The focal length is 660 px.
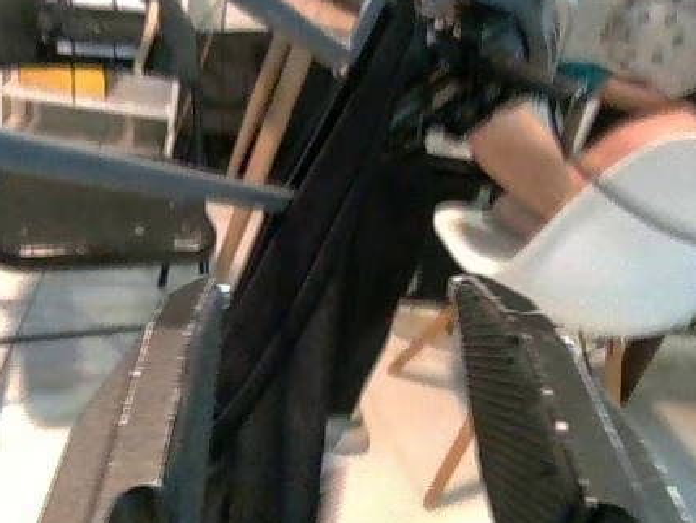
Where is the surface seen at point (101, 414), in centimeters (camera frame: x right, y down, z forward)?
(-2.9, 1.8, 7.6)

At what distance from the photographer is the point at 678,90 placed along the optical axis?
1.157 ft

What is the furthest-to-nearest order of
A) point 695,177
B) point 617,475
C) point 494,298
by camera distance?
1. point 695,177
2. point 494,298
3. point 617,475

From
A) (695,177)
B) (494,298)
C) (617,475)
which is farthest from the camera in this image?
(695,177)

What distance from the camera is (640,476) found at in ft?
0.234

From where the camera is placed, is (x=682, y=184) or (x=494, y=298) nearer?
(x=494, y=298)

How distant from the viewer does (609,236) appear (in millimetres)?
911

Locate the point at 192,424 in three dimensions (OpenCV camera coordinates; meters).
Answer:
(-0.018, 0.019, 0.075)

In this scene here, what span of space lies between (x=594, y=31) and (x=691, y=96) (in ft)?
0.210

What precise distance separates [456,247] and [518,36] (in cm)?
84.8

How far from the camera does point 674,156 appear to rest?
841 mm

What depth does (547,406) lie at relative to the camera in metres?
0.078

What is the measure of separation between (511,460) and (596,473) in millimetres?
15

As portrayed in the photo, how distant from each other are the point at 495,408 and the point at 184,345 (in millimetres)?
42

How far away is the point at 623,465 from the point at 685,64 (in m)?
0.328

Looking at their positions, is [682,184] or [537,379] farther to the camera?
[682,184]

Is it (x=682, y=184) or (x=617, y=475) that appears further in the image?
(x=682, y=184)

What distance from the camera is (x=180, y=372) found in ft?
0.250

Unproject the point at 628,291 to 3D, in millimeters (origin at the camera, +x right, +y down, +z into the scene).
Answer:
(393, 40, 960)

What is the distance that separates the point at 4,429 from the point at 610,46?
107.7 cm

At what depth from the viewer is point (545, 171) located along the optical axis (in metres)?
1.078

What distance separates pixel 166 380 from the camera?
0.075 m

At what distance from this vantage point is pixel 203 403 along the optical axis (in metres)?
0.080
